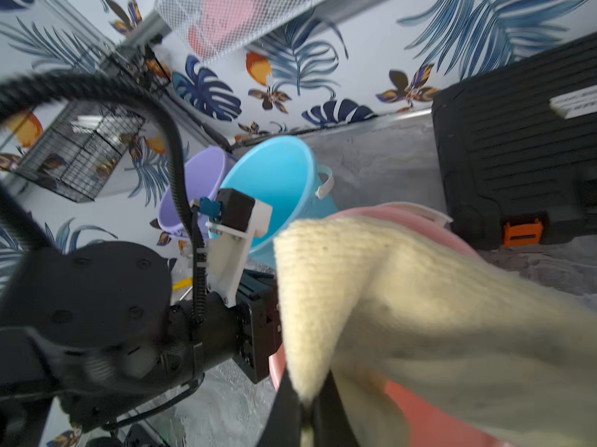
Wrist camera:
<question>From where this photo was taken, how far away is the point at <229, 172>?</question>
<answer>That's 0.486 metres.</answer>
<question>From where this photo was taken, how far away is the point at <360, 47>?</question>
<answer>That's 0.489 metres.</answer>
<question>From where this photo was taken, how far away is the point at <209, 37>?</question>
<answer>That's 0.445 metres.</answer>
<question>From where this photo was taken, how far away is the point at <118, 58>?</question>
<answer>That's 0.693 metres.</answer>
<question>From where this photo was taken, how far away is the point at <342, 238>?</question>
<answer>That's 0.067 metres.</answer>
